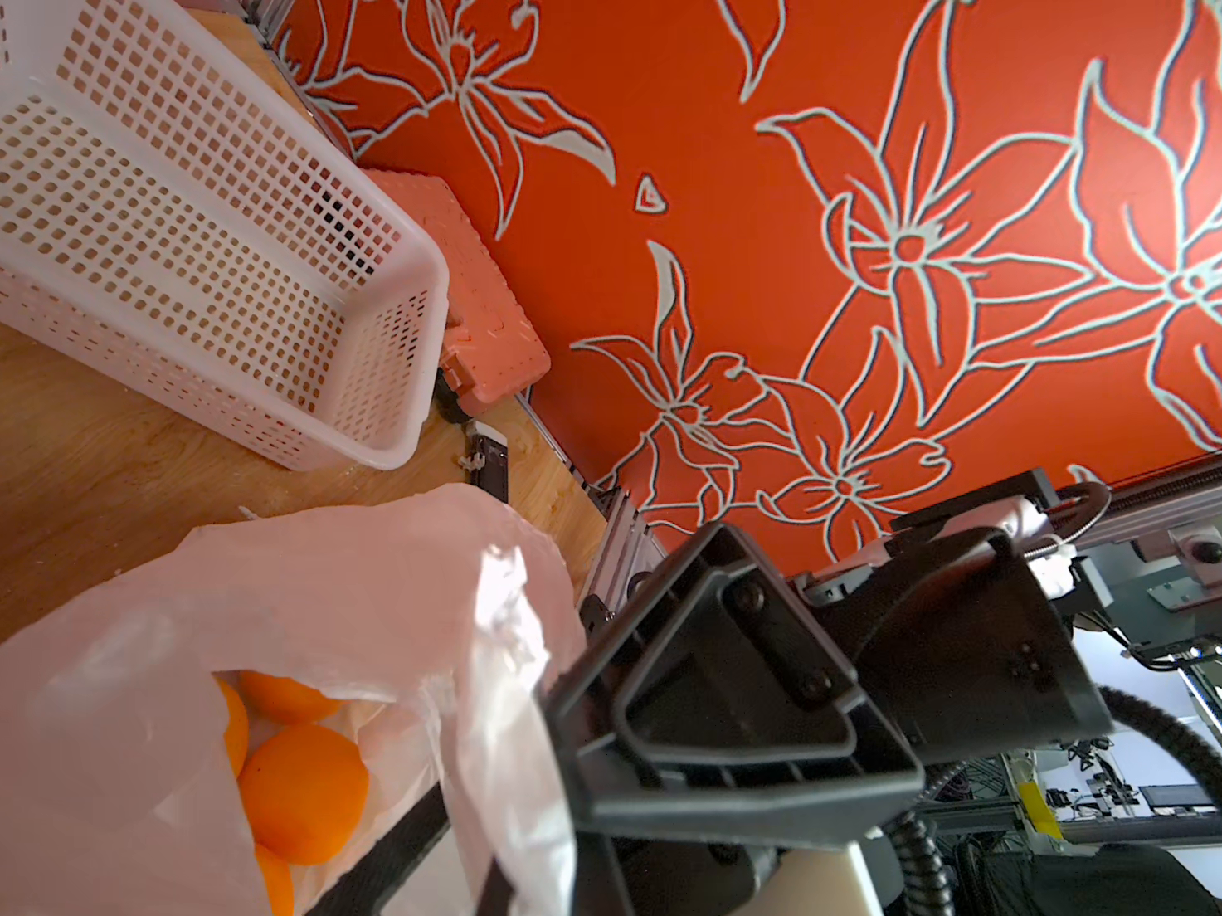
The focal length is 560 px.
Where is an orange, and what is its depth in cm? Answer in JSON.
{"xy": [304, 779], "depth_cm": 32.6}
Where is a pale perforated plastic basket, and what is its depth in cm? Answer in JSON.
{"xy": [55, 153], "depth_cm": 40.2}
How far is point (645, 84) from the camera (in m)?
0.60
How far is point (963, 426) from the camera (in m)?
0.67
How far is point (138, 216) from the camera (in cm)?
42.6
